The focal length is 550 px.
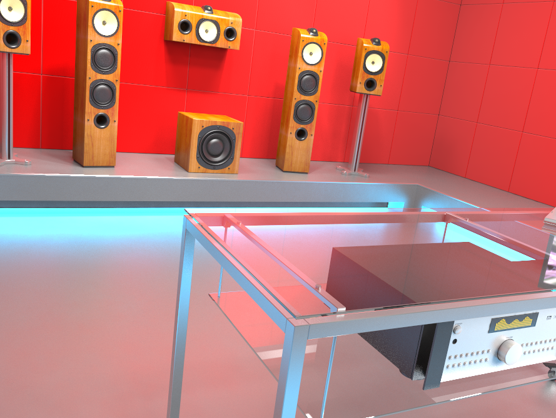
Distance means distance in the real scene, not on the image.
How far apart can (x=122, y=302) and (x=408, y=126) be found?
3635 millimetres

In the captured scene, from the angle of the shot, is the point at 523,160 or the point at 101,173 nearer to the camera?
the point at 101,173

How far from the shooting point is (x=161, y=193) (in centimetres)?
350

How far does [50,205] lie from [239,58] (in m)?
1.81

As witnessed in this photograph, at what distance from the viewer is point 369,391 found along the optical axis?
1.01 m

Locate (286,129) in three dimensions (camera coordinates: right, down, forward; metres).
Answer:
(0.06, -0.59, 4.15)

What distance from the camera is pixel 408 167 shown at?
5187mm

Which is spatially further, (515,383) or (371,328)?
(515,383)

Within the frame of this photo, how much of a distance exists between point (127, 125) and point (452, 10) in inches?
122

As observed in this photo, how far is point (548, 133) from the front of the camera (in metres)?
4.25

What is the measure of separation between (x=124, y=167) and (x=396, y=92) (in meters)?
2.62

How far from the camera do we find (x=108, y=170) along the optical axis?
3.48m

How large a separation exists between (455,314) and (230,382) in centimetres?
108

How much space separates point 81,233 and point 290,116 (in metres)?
1.74

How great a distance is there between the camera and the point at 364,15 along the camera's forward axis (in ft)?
15.3

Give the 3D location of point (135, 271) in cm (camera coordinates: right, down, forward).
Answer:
(-68, 29, 264)

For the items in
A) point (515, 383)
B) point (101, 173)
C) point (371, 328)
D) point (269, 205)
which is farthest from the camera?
point (269, 205)

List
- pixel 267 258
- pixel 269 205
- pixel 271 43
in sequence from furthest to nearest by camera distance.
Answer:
pixel 271 43, pixel 269 205, pixel 267 258

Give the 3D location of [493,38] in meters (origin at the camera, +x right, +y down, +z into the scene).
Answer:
(1.84, -1.45, 4.73)

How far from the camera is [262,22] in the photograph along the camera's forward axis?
14.1ft

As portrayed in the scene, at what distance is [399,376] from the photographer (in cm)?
107

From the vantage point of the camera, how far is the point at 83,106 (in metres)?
3.41

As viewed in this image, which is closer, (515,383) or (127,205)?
(515,383)
